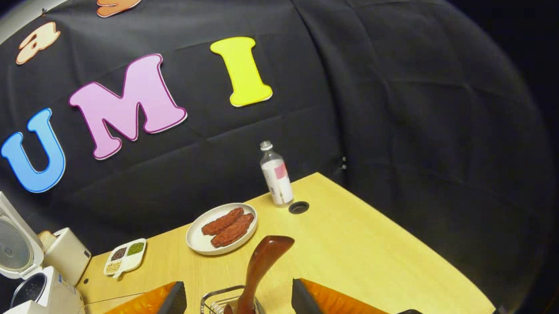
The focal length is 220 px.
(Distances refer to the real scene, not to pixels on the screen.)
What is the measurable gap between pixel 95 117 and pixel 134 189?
316mm

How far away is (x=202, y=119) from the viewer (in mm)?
649

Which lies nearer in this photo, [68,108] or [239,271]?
[239,271]

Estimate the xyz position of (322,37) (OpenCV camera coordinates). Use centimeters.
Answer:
(20.0, -55.3, 73.1)

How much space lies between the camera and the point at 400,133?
66.7 centimetres

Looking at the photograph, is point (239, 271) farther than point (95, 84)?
No

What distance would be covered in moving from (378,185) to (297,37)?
72.9cm

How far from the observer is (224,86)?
0.659m

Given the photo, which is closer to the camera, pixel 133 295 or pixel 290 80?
pixel 133 295

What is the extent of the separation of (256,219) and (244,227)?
0.038 metres

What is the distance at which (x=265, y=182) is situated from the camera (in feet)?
2.553

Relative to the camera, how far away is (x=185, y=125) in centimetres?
63.2

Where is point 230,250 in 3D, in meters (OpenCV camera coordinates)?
(-0.100, 0.225, 0.412)

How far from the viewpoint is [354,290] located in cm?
25.2

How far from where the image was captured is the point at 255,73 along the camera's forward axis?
694 millimetres

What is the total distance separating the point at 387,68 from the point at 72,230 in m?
1.343

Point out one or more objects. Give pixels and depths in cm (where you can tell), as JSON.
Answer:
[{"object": "seasoning tray", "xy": [125, 256], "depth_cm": 44.6}, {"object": "cooker", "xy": [37, 306]}, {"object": "dark wooden spoon", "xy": [260, 271]}, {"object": "wooden table", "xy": [375, 258], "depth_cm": 30.0}, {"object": "white box", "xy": [70, 252], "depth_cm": 37.3}, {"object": "bottle", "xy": [277, 175], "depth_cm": 50.7}]

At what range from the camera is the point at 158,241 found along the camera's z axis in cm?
51.6
